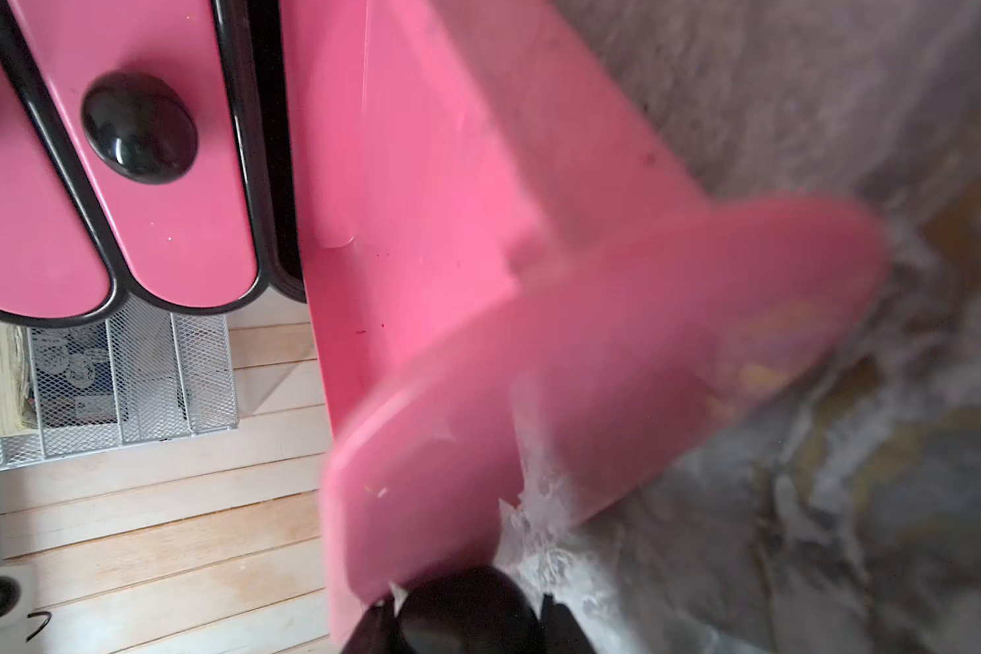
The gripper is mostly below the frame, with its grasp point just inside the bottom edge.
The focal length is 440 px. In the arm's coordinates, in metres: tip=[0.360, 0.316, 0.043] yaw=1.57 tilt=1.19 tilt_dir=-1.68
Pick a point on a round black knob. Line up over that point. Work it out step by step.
Round black knob: at (137, 124)
Going straight down, the gripper lands at: (598, 582)
Gap right in the picture: about -0.119 m
Gap up in the picture: about 0.101 m
Picture right, in the arm's axes = (cos(yaw), sin(yaw)) = (cos(1.57), sin(1.57)) = (0.001, 1.000)
Picture up, in the arm's axes = (-sin(yaw), cos(yaw)) = (-1.000, 0.001)
Move = gap right * picture right + gap up * picture up = -0.119 * (0.001, 1.000) + 0.101 * (-1.000, 0.001) = (-0.101, -0.119) m
New position = tip + move = (0.360, 0.316) + (-0.101, -0.119) = (0.259, 0.197) m
Length of the move = sqrt((-0.101)^2 + (-0.119)^2) = 0.156 m
Lined up to begin with (within 0.02 m)? 0.156 >= 0.02, so no
